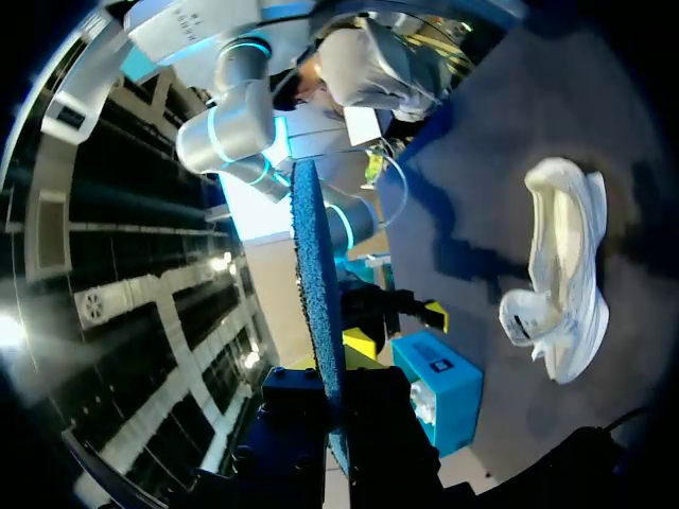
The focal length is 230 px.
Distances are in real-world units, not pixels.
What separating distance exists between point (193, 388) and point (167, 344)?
118.2cm

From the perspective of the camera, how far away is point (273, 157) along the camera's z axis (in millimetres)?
1690

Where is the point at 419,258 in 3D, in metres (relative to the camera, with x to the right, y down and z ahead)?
(0.278, -0.004, 0.730)

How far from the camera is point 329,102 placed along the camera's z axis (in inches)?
63.45

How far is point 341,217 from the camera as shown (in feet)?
1.385

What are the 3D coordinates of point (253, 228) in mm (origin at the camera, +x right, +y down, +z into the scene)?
(-793, -289, 1984)

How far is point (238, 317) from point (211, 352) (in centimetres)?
171.8

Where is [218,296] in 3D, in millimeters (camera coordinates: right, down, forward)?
(-3272, 1010, 5465)

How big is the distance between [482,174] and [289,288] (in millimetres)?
2348

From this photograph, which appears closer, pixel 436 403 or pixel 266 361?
pixel 436 403

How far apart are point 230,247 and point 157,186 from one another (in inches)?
125.82

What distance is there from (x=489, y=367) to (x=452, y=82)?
122.1 cm

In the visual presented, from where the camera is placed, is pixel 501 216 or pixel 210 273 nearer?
pixel 501 216

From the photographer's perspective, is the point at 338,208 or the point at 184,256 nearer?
the point at 338,208

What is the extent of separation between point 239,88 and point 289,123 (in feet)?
5.401

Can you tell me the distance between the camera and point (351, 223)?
0.426m

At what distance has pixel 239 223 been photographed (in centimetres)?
191.0

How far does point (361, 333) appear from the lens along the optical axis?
11.64 inches

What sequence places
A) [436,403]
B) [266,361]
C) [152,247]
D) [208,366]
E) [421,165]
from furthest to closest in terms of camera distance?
[266,361] → [208,366] → [152,247] → [421,165] → [436,403]

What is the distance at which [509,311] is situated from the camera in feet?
0.570

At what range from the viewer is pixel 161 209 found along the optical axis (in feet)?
12.467

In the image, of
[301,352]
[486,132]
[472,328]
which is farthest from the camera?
[301,352]

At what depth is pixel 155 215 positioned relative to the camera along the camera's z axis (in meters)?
3.580
